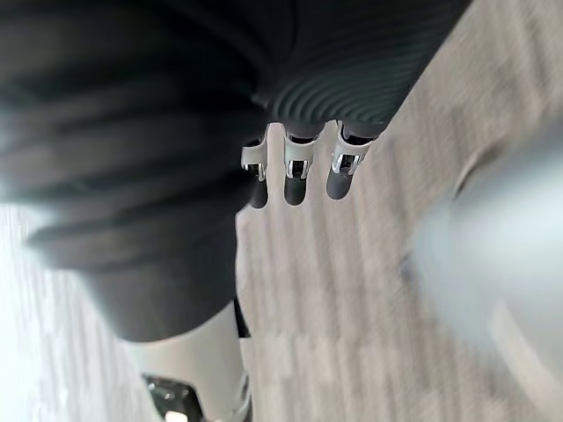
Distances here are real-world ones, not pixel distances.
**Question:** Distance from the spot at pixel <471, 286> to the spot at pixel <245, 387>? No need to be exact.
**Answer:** Close to 15 centimetres.

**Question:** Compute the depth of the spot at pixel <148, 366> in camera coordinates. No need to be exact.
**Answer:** I'd say 6 centimetres.

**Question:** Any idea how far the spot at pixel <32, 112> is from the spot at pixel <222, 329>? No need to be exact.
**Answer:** Somewhere around 5 centimetres.

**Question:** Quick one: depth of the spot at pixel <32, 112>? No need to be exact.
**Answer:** About 4 centimetres from the camera.

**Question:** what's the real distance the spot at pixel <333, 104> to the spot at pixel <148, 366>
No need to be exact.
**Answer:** Roughly 9 centimetres.

